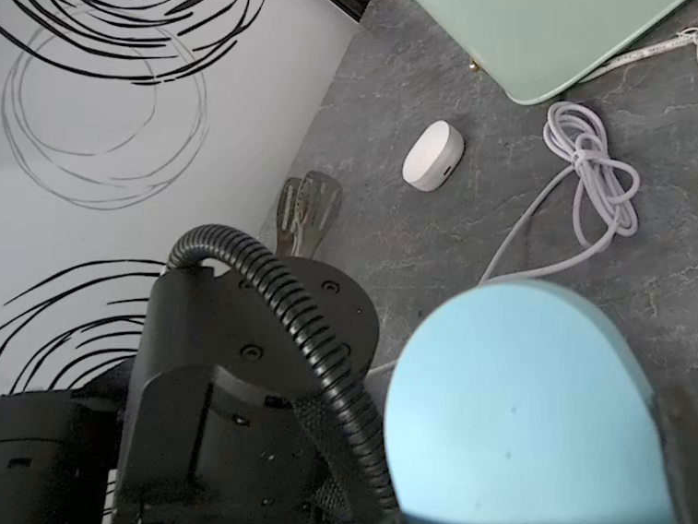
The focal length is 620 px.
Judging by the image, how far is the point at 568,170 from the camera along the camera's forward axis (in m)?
0.459

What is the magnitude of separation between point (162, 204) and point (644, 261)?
2.019 feet

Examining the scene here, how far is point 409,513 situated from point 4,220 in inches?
29.69

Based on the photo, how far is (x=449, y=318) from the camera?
9.2 centimetres

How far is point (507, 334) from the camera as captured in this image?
87 millimetres

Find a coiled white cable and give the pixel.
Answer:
(592, 172)

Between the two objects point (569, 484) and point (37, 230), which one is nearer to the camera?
point (569, 484)

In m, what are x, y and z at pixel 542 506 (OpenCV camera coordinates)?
(0.025, 0.029, 0.081)

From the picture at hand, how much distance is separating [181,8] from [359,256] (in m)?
0.435

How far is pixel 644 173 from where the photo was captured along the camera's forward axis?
42.0cm

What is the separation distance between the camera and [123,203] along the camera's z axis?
821mm

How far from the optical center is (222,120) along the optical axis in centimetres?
85.9

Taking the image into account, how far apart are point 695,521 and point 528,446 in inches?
0.90

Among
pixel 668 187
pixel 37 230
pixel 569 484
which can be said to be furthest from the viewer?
pixel 37 230

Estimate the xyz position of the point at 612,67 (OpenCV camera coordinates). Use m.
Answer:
(0.216, -0.149, 0.471)

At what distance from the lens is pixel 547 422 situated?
0.270 ft

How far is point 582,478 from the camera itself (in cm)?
8.0
